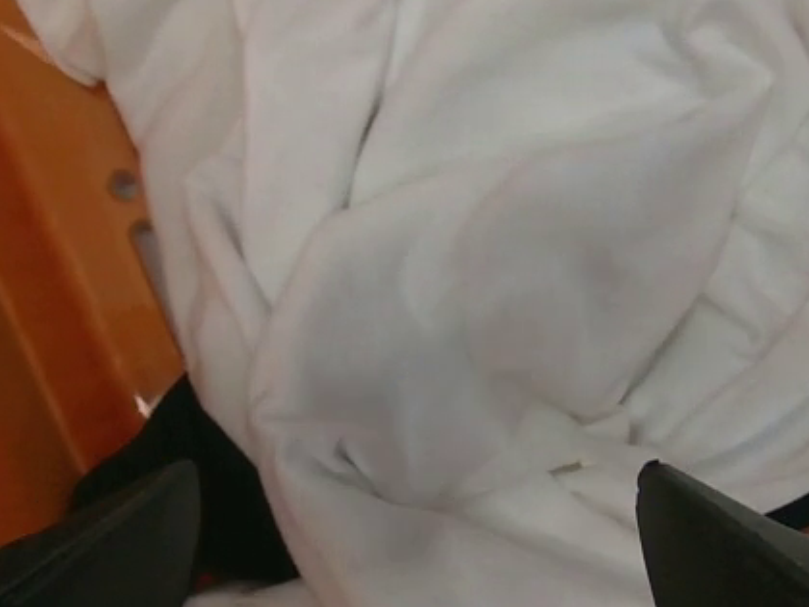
**Answer left or right: which side of the white cloth seen at (538, 205) is the hand on in the photo?**
left

**Does moving the gripper forward 3 cm result in the fingertips passing the white cloth seen at (538, 205)?**
no

